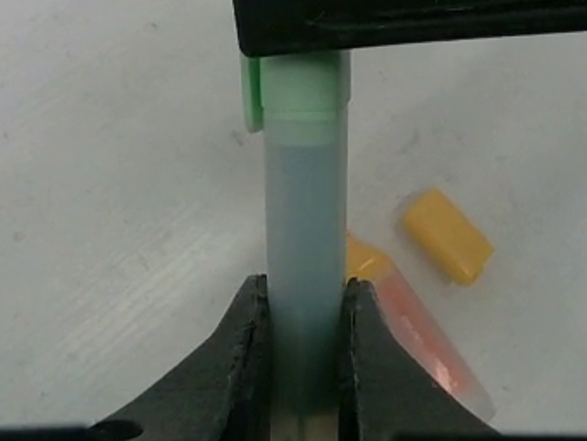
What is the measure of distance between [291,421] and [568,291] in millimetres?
218

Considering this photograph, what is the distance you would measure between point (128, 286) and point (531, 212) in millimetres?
187

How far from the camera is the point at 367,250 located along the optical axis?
0.286 meters

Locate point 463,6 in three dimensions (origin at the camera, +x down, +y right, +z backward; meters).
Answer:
(-0.030, 0.024, -0.090)

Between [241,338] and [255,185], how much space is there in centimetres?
19.0

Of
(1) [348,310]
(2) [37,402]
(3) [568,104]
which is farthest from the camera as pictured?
(3) [568,104]

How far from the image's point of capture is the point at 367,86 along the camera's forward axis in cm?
31.8

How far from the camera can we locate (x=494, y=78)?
0.332 meters

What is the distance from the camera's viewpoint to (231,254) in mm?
286

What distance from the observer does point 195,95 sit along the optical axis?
30.2cm

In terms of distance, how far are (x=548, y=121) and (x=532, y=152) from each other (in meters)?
0.021

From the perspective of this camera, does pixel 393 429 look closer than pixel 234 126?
Yes

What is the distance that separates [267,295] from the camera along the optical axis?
131mm

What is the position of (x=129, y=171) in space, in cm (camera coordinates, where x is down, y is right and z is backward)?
(-2.1, -6.8, -28.8)

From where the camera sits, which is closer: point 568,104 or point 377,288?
point 377,288

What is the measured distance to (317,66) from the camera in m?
0.117

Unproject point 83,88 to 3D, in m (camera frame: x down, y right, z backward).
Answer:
(-0.057, -0.089, -0.294)

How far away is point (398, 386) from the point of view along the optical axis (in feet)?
0.290

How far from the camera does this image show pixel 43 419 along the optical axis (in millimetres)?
259

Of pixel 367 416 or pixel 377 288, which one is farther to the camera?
pixel 377 288

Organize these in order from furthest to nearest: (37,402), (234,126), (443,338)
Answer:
(234,126) > (443,338) > (37,402)

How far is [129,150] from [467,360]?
171 mm

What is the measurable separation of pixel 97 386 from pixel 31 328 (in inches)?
1.31
